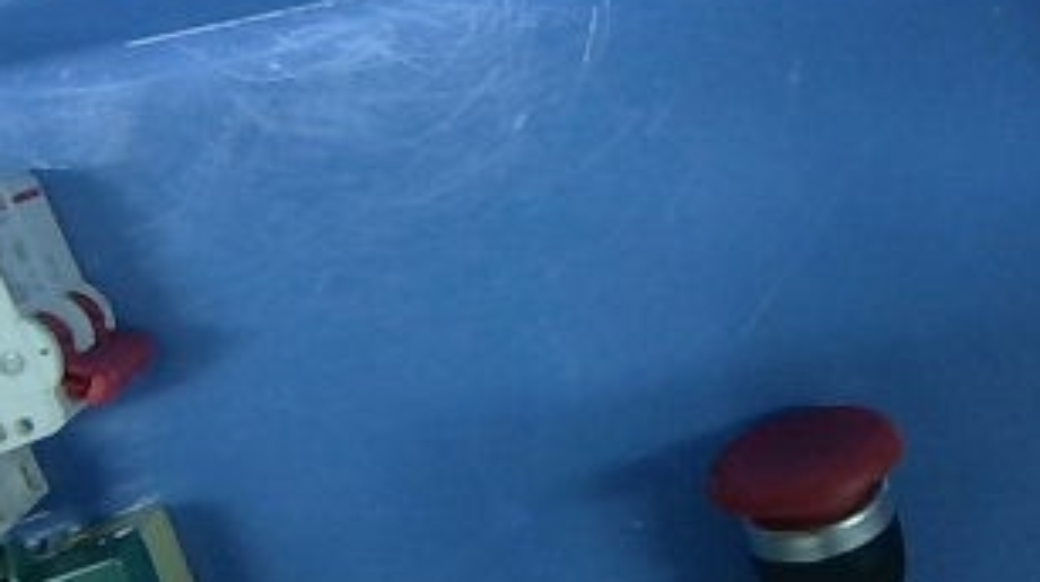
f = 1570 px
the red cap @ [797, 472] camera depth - 292 mm
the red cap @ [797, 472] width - 34 mm
